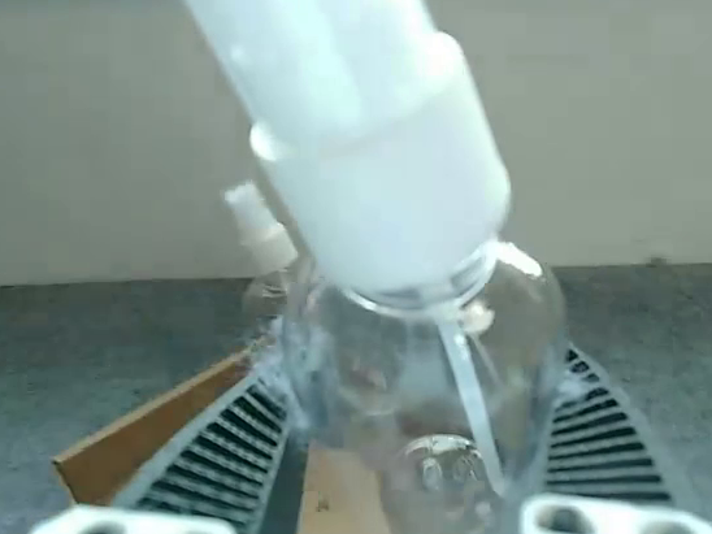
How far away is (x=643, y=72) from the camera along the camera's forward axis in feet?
1.291

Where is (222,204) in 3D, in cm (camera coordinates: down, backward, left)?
(-4.8, -44.8, 10.2)

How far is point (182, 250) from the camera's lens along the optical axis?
1.542ft

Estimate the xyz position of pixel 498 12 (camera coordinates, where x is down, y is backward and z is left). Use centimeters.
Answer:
(-16.3, -37.4, -9.1)

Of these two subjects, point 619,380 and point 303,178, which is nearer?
point 303,178

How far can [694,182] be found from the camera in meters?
0.434

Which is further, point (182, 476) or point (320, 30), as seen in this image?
point (182, 476)

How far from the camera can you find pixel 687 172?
430 millimetres

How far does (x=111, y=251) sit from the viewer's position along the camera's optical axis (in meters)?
0.472

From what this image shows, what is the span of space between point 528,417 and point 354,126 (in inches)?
2.43

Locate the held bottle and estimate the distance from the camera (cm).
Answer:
[425,394], 9.9 cm

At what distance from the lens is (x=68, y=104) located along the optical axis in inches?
16.13

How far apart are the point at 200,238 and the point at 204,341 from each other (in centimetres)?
8.8

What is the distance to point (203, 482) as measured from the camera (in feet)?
0.309

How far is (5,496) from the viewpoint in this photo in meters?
0.313

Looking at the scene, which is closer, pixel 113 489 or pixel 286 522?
pixel 286 522

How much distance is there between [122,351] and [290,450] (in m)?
0.347

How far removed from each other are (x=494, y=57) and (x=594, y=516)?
1.198 feet
